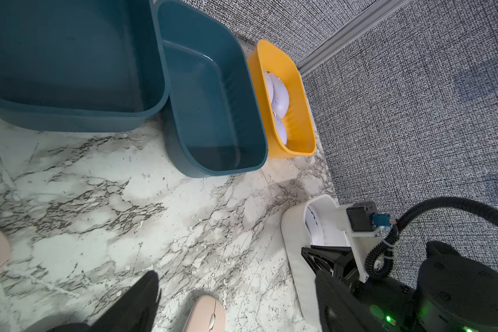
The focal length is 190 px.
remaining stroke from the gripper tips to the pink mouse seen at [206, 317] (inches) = 2.8
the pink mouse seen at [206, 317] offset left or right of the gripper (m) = left: 0.034
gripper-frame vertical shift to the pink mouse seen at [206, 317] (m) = down: 0.168
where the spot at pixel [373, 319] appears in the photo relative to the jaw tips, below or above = below
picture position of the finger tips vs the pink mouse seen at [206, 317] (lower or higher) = higher
